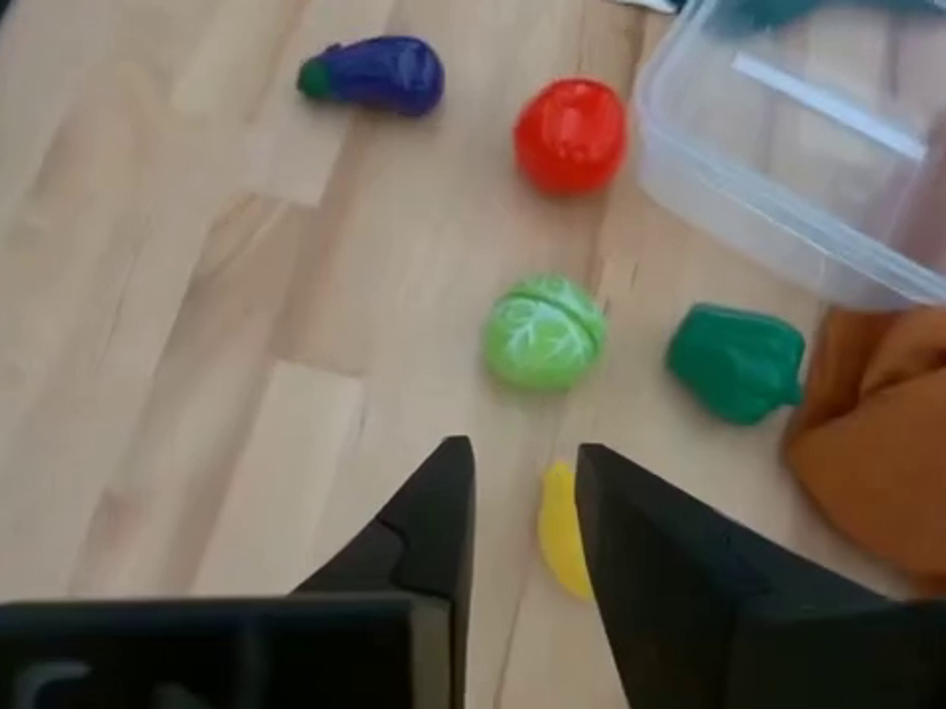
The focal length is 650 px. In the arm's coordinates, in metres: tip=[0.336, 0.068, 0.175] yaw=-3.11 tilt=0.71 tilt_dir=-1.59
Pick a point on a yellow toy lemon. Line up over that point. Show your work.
Yellow toy lemon: pixel (560, 520)
Where the gripper would land: (463, 545)
Gap right in the picture ≈ 0.036 m
Gap up in the picture ≈ 0.007 m
Picture right, in the arm's axes = (cos(yaw), sin(yaw)) = (cos(-3.11), sin(-3.11)) = (-1.000, -0.032)
Picture up, in the arm's axes = (-sin(yaw), cos(yaw)) = (0.032, -1.000)
Move = gap right × picture right + gap up × picture up = 0.036 × (-1.000, -0.032) + 0.007 × (0.032, -1.000) = (-0.036, -0.008) m
Goal = tip + move = (0.336, 0.068) + (-0.036, -0.008) = (0.300, 0.060) m
Length of the move = √((-0.036)² + (-0.008)²) = 0.037 m
Lined up to begin with (within 0.02 m)? 0.037 ≥ 0.02, so no
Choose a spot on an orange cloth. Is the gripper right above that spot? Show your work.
Orange cloth: pixel (941, 436)
Where the gripper would land: (463, 545)
Gap right in the picture ≈ 0.178 m
Gap up in the picture ≈ 0.036 m
Picture right, in the arm's axes = (cos(yaw), sin(yaw)) = (cos(-3.11), sin(-3.11)) = (-1.000, -0.032)
Picture up, in the arm's axes = (-sin(yaw), cos(yaw)) = (0.032, -1.000)
Move = gap right × picture right + gap up × picture up = 0.178 × (-1.000, -0.032) + 0.036 × (0.032, -1.000) = (-0.177, -0.042) m
Goal = tip + move = (0.336, 0.068) + (-0.177, -0.042) = (0.159, 0.026) m
Length of the move = √((-0.177)² + (-0.042)²) = 0.182 m
Lined up (within 0.02 m)? 0.182 ≥ 0.02, so no
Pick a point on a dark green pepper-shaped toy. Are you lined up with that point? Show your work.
Dark green pepper-shaped toy: pixel (734, 351)
Where the gripper would land: (463, 545)
Gap right in the picture ≈ 0.110 m
Gap up in the picture ≈ 0.076 m
Picture right, in the arm's axes = (cos(yaw), sin(yaw)) = (cos(-3.11), sin(-3.11)) = (-1.000, -0.032)
Picture up, in the arm's axes = (-sin(yaw), cos(yaw)) = (0.032, -1.000)
Move = gap right × picture right + gap up × picture up = 0.110 × (-1.000, -0.032) + 0.076 × (0.032, -1.000) = (-0.108, -0.080) m
Goal = tip + move = (0.336, 0.068) + (-0.108, -0.080) = (0.228, -0.012) m
Length of the move = √((-0.108)² + (-0.080)²) = 0.134 m
Lined up (within 0.02 m)? 0.134 ≥ 0.02, so no
